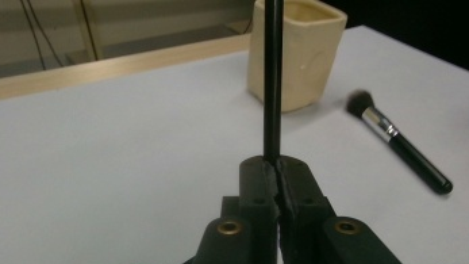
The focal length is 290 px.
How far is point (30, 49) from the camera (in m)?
1.203
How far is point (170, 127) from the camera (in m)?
0.318
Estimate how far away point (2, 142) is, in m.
0.278
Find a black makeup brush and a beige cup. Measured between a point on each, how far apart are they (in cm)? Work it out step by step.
Black makeup brush: at (361, 107), depth ≈ 35.8 cm
Beige cup: at (302, 84), depth ≈ 32.8 cm
Gap across the image ≈ 8.1 cm
Depth gap = 35.8 - 32.8 = 3.0 cm
Distance = sqrt(gap across the image^2 + depth gap^2) = sqrt(8.1^2 + 3.0^2) = 8.6 cm
